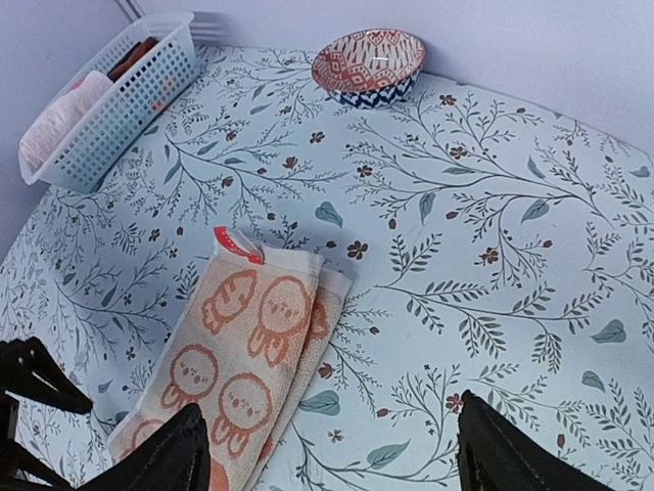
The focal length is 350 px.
Q1. Which is the closer of the two, point (30, 304) or point (449, 180)?
[1] point (30, 304) [2] point (449, 180)
A1. 2

Q2. Give an estimate of the distance between point (30, 304) and point (134, 282).
[1] 64.1cm [2] 40.5cm [3] 25.5cm
A2. 3

Q3. Point (134, 282) and point (561, 322): which is further from the camera?
[1] point (134, 282) [2] point (561, 322)
A3. 1

Q4. Of point (386, 270) and point (167, 153), which has the smaller depth?
[1] point (386, 270) [2] point (167, 153)
A4. 1

Q5. i need the depth for point (279, 461)
[1] 22.3cm [2] 11.5cm [3] 43.4cm
A5. 1

